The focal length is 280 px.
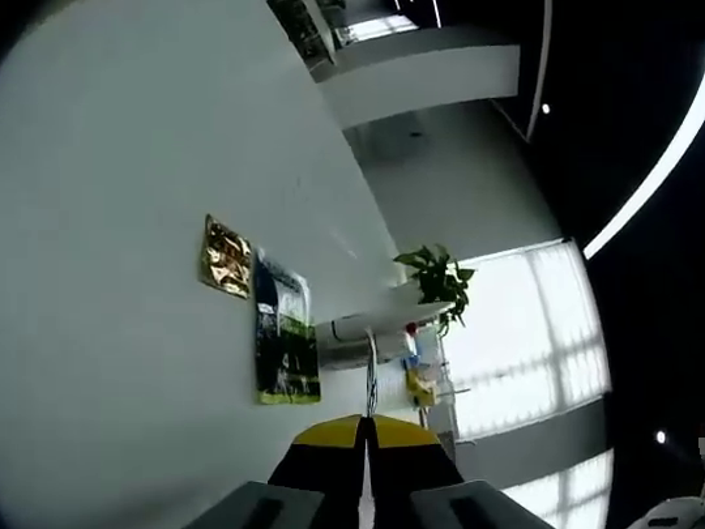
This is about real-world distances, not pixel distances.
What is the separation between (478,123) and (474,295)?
7.427 ft

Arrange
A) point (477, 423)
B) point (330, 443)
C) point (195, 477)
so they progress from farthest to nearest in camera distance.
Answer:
point (477, 423)
point (195, 477)
point (330, 443)

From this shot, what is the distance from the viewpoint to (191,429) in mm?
129

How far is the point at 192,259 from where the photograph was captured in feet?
0.593

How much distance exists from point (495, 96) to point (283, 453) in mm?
3255

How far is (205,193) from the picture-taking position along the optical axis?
0.210m

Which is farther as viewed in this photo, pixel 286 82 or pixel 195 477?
pixel 286 82

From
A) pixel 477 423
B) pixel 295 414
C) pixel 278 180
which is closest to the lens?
pixel 295 414

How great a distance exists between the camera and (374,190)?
3.058 metres

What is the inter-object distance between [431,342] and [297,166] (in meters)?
0.825

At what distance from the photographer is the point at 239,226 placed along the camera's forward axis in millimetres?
251

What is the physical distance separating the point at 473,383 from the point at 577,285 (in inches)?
60.12

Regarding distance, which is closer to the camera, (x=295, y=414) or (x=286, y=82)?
(x=295, y=414)

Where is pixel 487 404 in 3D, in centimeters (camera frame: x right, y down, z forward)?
(126.1, 128.2, 210.9)

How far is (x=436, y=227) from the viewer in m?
2.742

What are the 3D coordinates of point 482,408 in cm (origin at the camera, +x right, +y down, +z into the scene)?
(121.2, 132.0, 211.2)

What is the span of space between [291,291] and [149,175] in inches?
8.02

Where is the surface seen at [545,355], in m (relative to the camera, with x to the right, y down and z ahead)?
(1.857, 0.842, 2.078)

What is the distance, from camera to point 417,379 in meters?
0.988

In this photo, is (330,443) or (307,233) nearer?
(330,443)

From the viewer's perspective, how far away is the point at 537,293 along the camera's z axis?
2288 millimetres

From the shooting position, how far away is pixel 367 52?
6.778 feet

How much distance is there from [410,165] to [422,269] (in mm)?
2213
